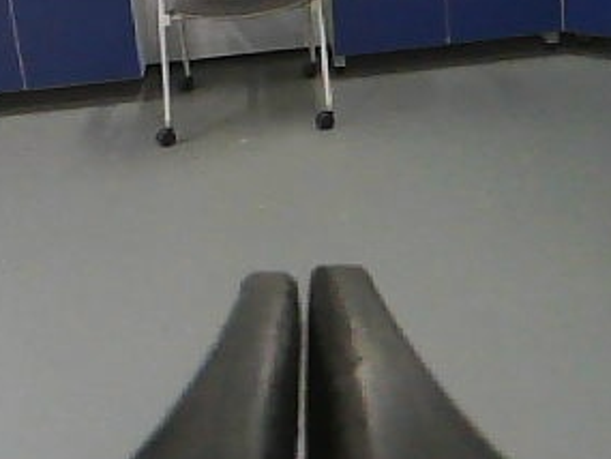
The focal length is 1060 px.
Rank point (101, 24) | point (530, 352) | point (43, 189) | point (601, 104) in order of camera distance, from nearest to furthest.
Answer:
point (530, 352) → point (43, 189) → point (601, 104) → point (101, 24)

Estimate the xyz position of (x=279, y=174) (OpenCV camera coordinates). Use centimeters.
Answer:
(-7.1, -14.7, 286.3)

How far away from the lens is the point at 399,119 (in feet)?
10.420

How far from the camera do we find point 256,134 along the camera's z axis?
125.04 inches

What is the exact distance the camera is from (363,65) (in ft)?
12.075

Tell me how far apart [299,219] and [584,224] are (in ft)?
2.210

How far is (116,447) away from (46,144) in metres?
1.591

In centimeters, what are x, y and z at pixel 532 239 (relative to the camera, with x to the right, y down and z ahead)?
(51.2, 2.1, 240.4)

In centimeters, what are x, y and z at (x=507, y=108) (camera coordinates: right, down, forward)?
(60.9, -36.4, 316.4)

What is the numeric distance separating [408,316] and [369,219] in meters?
0.452

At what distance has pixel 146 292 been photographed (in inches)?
91.97

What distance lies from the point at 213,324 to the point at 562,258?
2.507 ft

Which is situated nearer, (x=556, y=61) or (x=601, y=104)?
(x=601, y=104)

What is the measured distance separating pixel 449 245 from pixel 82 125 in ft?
4.848

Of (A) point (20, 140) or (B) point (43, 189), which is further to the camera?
(A) point (20, 140)

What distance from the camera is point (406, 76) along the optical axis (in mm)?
3536

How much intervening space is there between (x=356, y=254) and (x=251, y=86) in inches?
52.09

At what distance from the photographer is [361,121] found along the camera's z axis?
318.7 cm

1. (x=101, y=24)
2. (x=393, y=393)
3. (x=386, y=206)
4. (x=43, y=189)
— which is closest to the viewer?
(x=393, y=393)

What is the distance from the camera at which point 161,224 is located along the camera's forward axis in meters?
2.642

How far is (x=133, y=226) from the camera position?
2.658 m

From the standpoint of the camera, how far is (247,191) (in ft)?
9.108

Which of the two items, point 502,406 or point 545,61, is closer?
point 502,406
